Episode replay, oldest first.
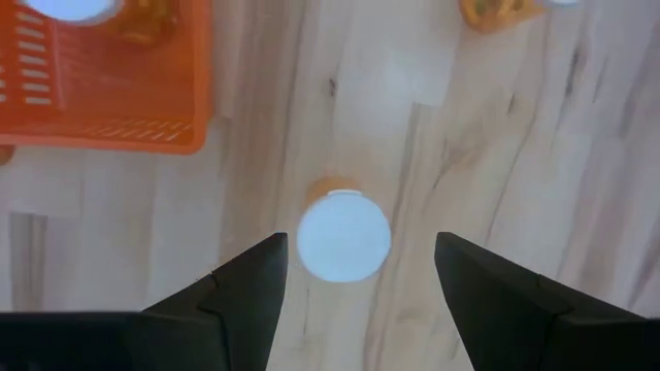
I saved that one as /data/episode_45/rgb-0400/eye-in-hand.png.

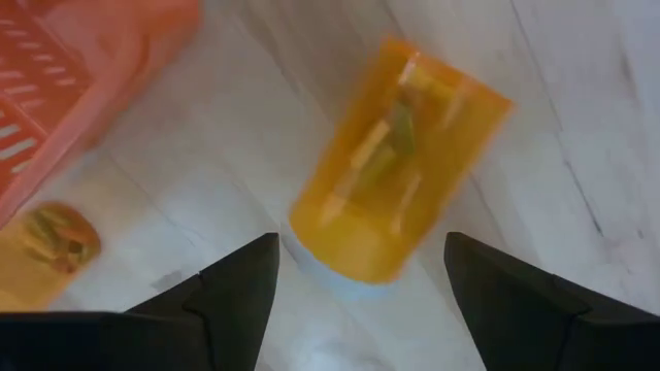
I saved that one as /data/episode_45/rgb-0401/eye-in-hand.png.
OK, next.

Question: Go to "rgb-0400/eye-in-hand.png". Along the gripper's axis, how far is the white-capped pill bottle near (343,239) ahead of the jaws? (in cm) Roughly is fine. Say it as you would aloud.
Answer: four centimetres

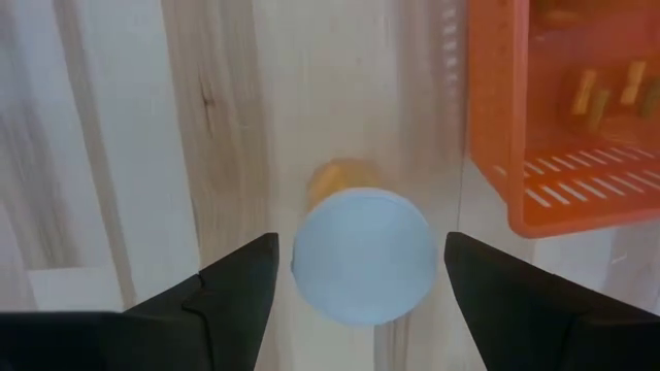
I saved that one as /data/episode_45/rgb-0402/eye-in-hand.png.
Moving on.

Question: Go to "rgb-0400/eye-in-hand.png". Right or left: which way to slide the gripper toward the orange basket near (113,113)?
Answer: left

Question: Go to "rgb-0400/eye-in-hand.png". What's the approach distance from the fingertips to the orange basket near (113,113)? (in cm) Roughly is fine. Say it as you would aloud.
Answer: eleven centimetres

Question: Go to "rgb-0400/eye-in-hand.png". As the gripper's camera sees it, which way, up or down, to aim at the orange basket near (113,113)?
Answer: up

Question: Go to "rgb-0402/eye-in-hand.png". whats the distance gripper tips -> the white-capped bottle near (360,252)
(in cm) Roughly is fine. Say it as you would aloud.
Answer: one centimetre

